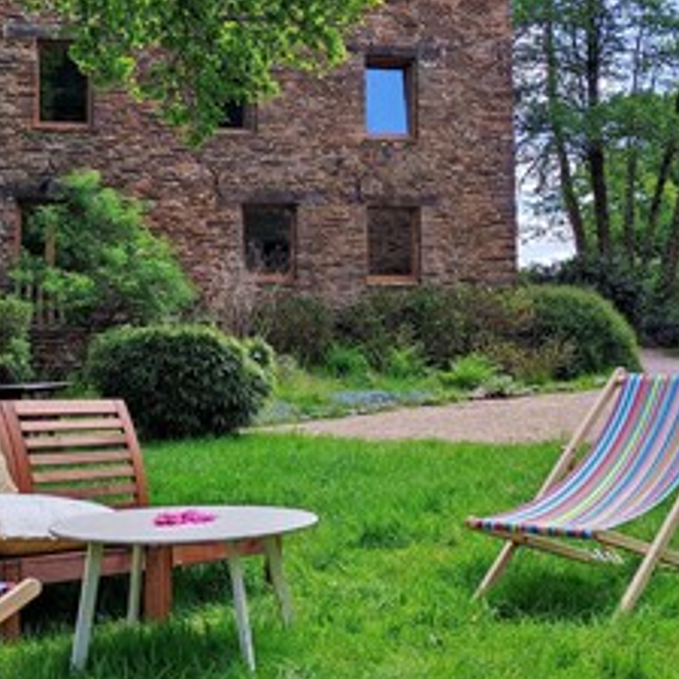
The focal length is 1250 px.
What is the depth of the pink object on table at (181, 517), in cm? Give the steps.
Edges: (152, 520), (217, 516)
True size ~ 20.9 cm
Size in pixels = sqrt((217 - 152)**2 + (520 - 516)**2) = 65 px
Distance = focal length * true size / size in pixels = 1250 * 20.9 / 65 = 401.9 cm
